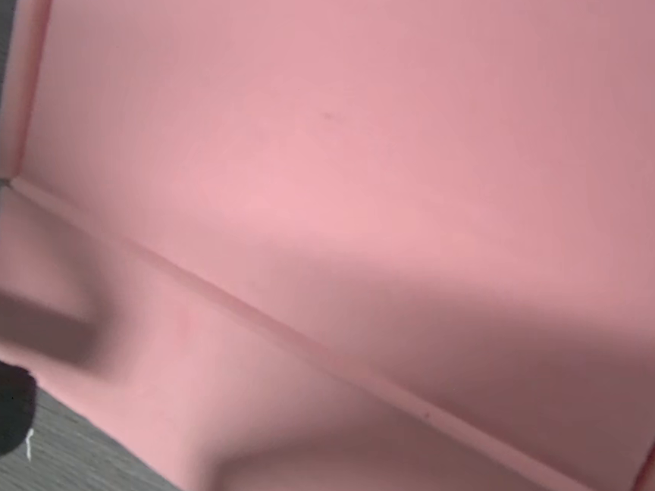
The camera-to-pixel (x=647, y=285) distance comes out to 7.1 centimeters.
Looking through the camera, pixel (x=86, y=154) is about 11.7 centimeters away.
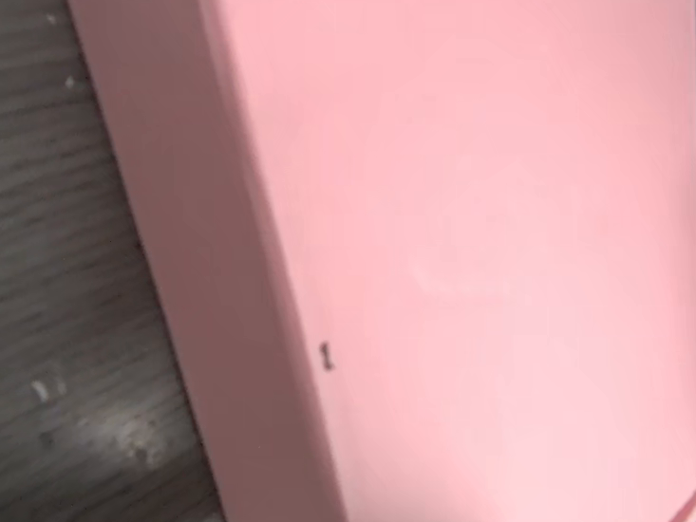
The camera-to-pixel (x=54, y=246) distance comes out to 9.9 centimeters.
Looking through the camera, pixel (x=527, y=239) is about 9.7 centimeters away.
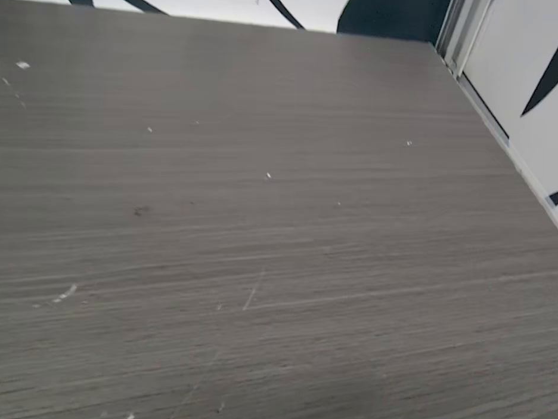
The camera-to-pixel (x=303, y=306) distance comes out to 22.3 centimeters.
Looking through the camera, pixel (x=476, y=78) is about 48.9 centimeters away.
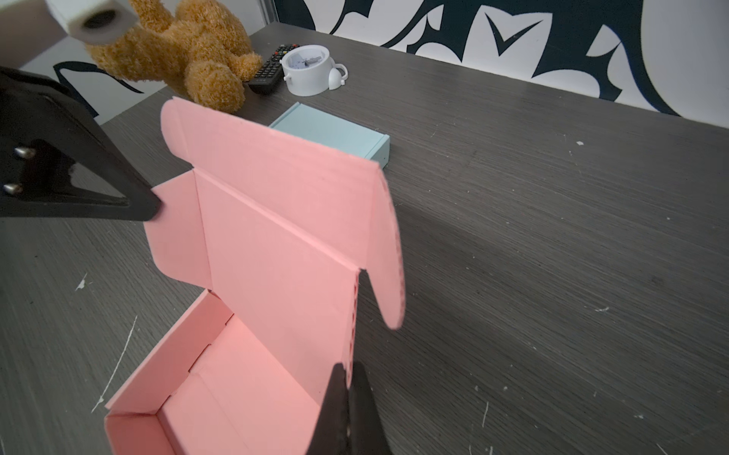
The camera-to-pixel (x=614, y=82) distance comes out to 37.8 centimeters.
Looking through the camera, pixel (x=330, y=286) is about 11.3 centimeters away.
